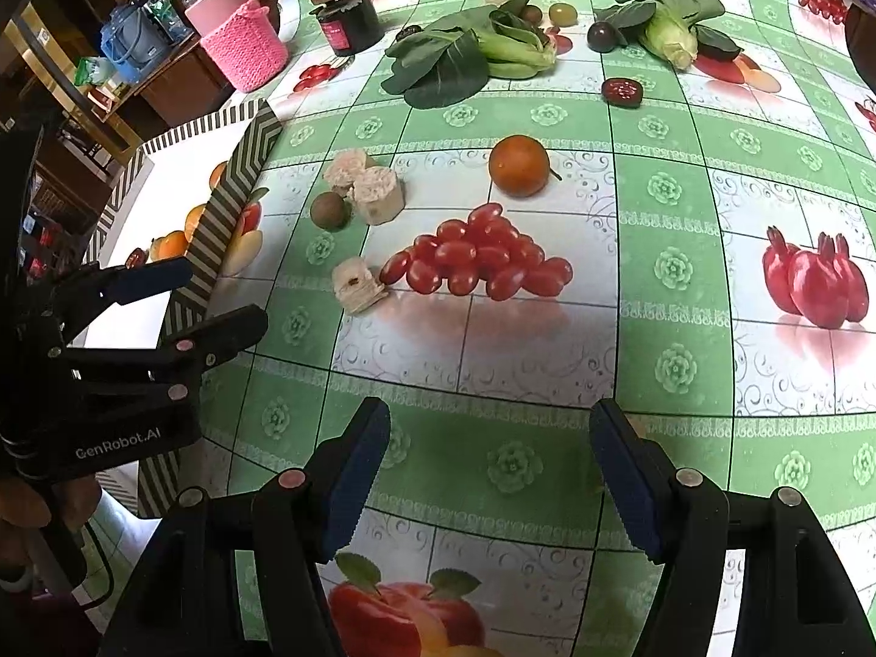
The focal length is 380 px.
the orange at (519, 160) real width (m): 0.030
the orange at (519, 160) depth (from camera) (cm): 16.9
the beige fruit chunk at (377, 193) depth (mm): 187
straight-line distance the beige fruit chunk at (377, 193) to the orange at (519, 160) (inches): 3.0
